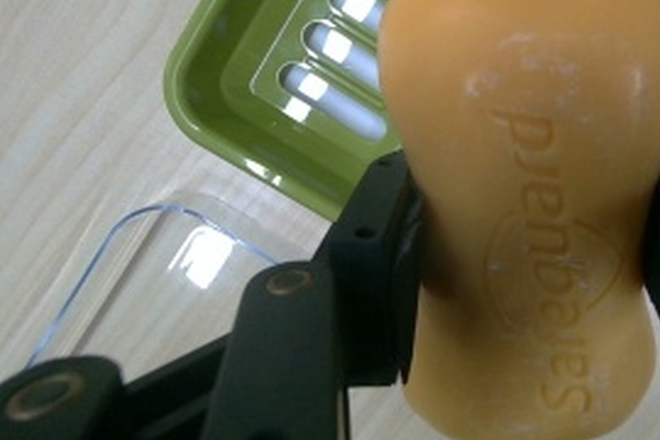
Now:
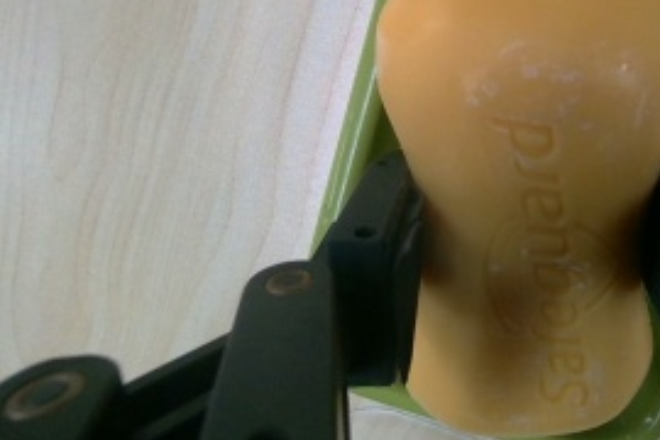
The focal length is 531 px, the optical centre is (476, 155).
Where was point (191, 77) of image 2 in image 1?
out of view
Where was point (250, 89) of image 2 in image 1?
out of view
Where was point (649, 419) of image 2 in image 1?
hidden
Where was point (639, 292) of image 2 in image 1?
on the gripper
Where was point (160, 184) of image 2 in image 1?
out of view
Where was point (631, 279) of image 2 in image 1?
on the gripper
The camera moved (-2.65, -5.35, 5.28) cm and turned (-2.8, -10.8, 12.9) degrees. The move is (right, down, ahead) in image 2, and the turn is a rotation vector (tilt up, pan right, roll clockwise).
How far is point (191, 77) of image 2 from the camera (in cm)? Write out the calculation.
Match in image 1: out of view, so can't triangulate
Depth by eye ≈ 14.7 cm
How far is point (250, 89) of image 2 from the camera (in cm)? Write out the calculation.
Match in image 1: out of view, so can't triangulate
Depth by eye ≈ 14.7 cm
